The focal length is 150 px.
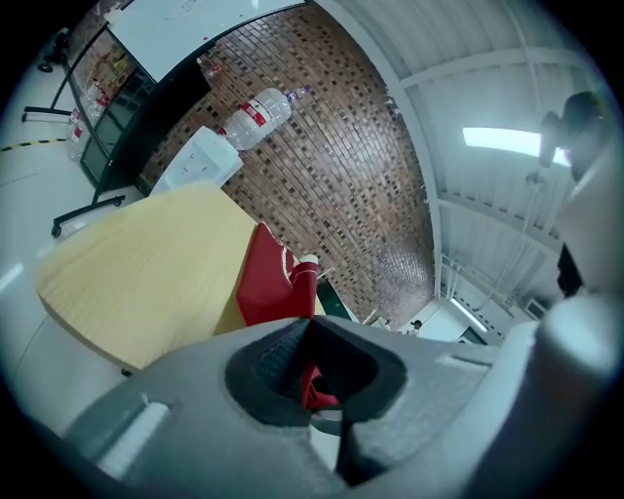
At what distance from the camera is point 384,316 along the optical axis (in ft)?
9.786

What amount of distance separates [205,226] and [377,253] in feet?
6.623

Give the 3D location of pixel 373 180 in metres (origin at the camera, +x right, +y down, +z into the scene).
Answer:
(0.659, -0.695, 1.426)

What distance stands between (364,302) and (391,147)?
2.333 meters

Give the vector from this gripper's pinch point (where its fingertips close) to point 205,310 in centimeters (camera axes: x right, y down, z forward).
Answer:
(-15.5, 3.6, 5.8)

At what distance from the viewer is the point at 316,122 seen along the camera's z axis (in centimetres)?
103.3

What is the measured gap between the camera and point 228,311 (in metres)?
0.202

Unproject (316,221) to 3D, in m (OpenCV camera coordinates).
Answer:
(0.045, -0.244, 1.458)

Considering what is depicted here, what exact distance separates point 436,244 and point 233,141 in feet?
11.040

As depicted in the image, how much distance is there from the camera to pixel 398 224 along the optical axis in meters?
1.813

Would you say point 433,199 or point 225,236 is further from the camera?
point 433,199

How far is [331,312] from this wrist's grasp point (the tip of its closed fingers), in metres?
1.528

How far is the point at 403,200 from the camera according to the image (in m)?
1.658

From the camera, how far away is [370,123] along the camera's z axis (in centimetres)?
113.1

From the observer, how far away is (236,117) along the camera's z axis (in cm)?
64.7

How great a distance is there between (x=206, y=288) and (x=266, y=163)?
1.186m

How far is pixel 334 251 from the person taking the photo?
1.700m

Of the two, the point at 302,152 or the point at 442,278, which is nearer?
the point at 302,152

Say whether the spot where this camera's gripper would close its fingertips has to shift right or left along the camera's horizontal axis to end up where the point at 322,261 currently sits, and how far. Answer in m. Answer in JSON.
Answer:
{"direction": "right", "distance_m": 0.113}

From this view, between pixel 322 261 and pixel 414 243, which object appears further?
pixel 414 243

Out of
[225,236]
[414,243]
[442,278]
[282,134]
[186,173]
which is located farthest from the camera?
[442,278]

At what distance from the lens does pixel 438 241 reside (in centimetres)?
234.0

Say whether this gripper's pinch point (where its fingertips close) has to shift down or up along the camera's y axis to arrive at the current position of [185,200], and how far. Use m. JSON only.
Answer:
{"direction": "up", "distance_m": 0.162}

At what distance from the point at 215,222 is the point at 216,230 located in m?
0.033

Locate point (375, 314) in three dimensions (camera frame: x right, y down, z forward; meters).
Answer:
(1.333, 1.428, 2.774)

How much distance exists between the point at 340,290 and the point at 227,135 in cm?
210.8

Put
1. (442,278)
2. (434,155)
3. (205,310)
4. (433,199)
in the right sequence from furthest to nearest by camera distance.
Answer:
(442,278), (433,199), (434,155), (205,310)
